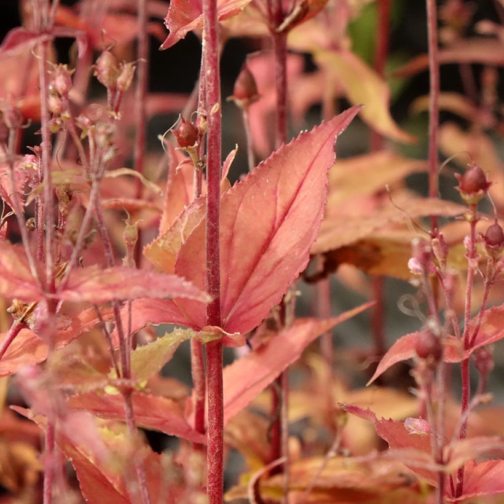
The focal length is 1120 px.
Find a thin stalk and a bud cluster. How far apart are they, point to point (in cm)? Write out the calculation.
Thin stalk: at (466, 335), depth ≈ 28.4 cm
Bud cluster: at (59, 96), depth ≈ 27.0 cm
Offset in the image plane ≈ 11.7 cm
Depth offset = 28.4 - 27.0 = 1.4 cm
Distance = √(offset in the image plane² + depth offset²) = √(11.7² + 1.4²) = 11.8 cm
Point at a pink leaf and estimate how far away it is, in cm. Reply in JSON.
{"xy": [265, 228], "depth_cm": 28.7}
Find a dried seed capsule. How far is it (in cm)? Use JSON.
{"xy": [107, 69], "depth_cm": 27.1}
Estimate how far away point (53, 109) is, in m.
0.267
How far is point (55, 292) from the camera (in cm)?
25.8
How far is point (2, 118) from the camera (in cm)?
25.8
